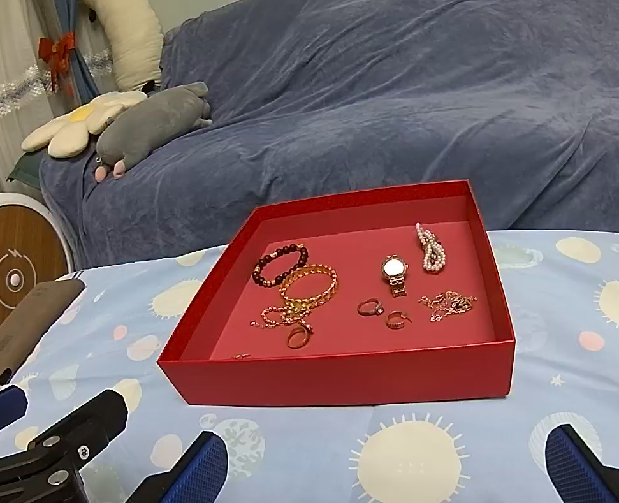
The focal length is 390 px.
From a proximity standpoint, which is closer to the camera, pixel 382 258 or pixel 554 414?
pixel 554 414

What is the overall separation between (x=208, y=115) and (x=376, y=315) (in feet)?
4.225

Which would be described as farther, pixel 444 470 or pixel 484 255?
pixel 484 255

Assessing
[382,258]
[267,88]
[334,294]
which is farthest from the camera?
[267,88]

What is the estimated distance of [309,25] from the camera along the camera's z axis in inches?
47.14

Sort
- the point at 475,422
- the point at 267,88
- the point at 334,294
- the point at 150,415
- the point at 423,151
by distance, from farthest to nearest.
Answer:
the point at 267,88 > the point at 423,151 > the point at 334,294 > the point at 150,415 > the point at 475,422

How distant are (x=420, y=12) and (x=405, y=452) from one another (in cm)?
123.9

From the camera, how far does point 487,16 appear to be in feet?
3.162

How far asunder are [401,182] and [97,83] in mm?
1671

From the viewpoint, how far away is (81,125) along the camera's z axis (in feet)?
3.839

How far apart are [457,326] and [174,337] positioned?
0.217 m

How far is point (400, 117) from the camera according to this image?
2.735ft

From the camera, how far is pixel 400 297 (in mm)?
326

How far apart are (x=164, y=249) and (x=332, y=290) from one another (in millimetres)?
824

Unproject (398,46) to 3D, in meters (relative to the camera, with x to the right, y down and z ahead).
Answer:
(0.233, -0.629, 1.051)

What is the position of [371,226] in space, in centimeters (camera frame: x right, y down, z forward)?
(6.8, -2.8, 43.3)

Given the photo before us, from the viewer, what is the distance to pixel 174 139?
1240 mm

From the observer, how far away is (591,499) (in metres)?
0.055

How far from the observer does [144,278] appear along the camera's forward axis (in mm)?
476

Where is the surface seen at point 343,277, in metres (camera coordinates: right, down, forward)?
(0.032, 0.025, 0.374)

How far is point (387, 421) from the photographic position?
0.739 ft

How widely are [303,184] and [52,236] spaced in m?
0.868

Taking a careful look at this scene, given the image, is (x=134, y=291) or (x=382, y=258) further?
(x=134, y=291)
